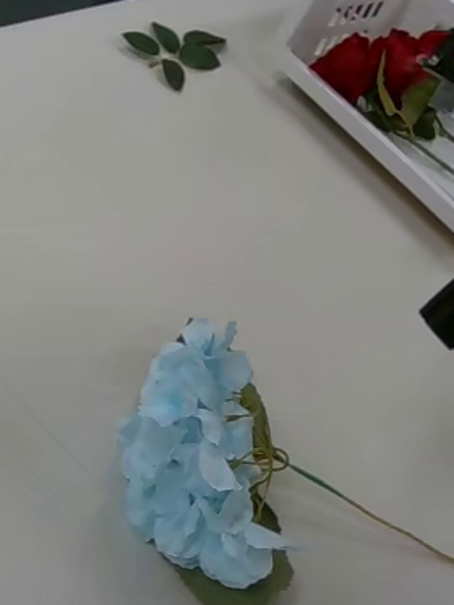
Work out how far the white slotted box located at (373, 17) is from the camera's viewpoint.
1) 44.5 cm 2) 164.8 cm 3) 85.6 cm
3
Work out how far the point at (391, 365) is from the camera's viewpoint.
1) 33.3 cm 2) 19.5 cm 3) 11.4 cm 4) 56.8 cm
4
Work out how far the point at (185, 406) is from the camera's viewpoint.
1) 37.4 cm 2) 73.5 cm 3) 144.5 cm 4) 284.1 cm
1
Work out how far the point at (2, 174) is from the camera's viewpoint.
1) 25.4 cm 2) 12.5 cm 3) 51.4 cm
3
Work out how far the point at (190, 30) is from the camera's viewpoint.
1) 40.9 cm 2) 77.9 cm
2
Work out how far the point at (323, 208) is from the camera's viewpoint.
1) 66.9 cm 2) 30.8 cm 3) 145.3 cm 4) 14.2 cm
1
